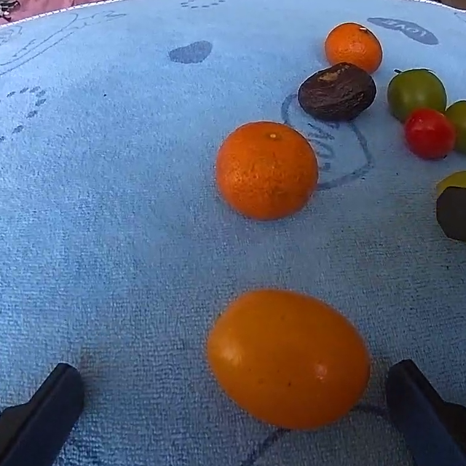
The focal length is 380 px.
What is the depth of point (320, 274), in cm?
13.6
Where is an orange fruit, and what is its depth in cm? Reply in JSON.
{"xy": [284, 355], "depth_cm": 8.8}
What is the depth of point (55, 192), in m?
0.159
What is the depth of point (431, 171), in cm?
17.0
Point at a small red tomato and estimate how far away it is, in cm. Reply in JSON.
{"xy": [431, 136], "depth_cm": 16.3}
